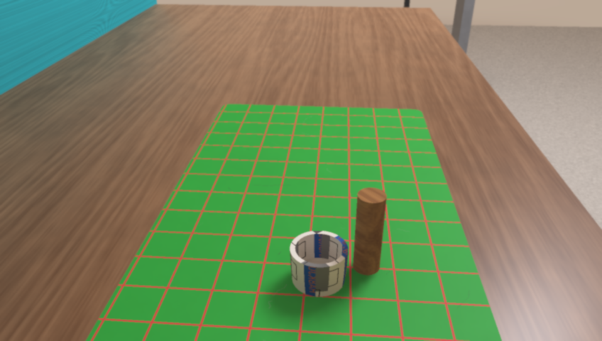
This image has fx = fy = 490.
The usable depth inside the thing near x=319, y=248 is 25 mm.
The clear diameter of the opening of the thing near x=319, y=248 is 38 mm.
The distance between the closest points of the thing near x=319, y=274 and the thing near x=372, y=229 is 9 mm.
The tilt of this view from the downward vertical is 61 degrees.
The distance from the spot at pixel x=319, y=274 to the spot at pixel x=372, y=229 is 55 mm.
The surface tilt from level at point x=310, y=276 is 88 degrees.
